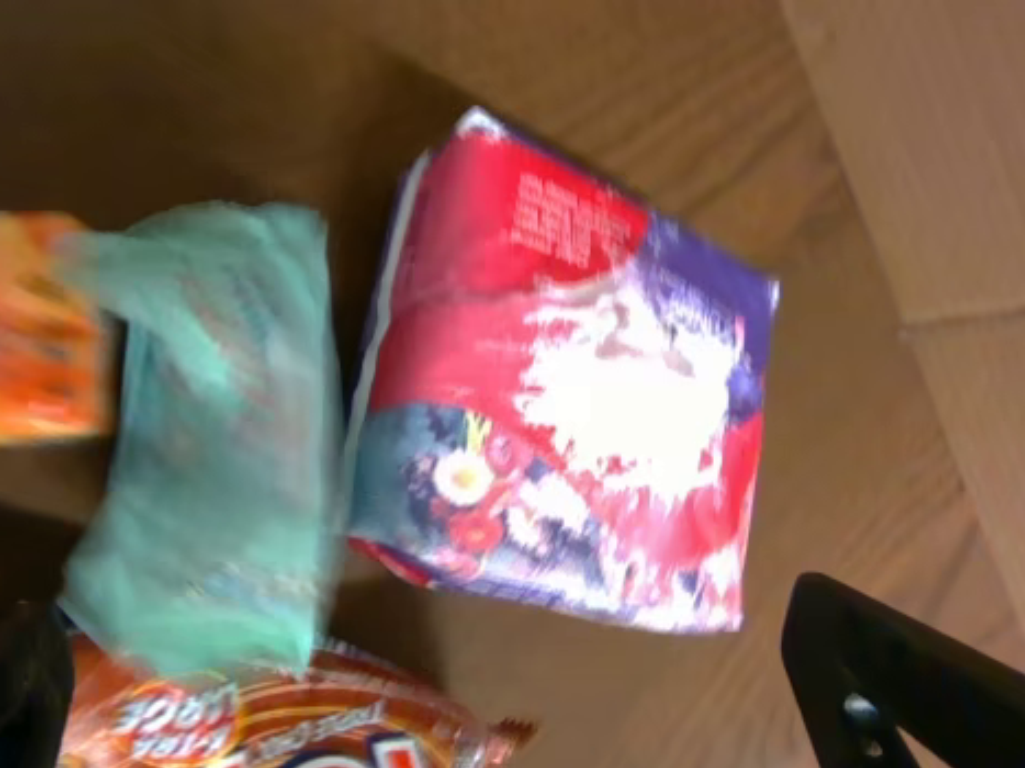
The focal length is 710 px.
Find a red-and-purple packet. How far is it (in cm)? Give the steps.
Pixel: (554, 442)
Opposite edges: (529, 603), (611, 185)
Apparent span = √((611 - 529)² + (603 - 185)²) = 426 px
Real span ≈ 12.3 cm
Depth = focal length × real span / apparent span = 710 × 12.3 / 426 = 20.5 cm
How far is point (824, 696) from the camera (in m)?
0.087
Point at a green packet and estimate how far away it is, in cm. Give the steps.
Pixel: (203, 556)
Opposite edges: (195, 671), (208, 206)
Apparent span = √((208 - 195)² + (671 - 206)²) = 465 px
Real span ≈ 11.1 cm
Depth = focal length × real span / apparent span = 710 × 11.1 / 465 = 16.9 cm
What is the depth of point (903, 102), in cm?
33.3
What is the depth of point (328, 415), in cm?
18.2
